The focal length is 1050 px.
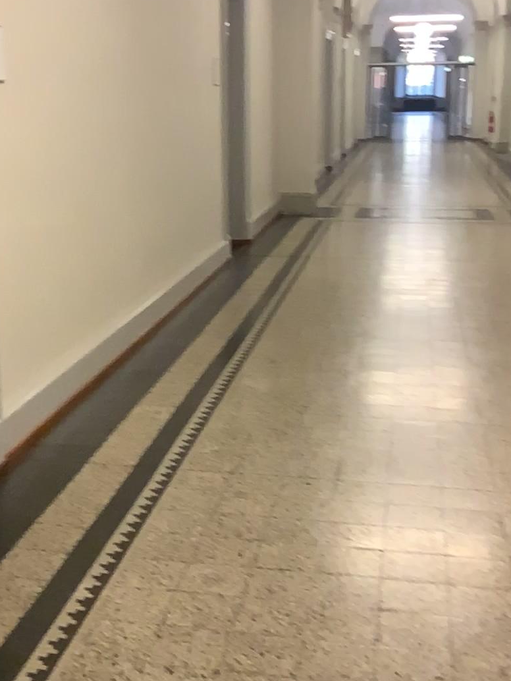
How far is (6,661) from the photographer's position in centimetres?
278

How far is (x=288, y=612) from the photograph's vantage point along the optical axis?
3084mm

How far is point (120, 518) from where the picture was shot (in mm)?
3709

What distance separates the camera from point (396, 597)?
10.4ft

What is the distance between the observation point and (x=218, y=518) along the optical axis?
147 inches

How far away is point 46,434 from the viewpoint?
4583 mm
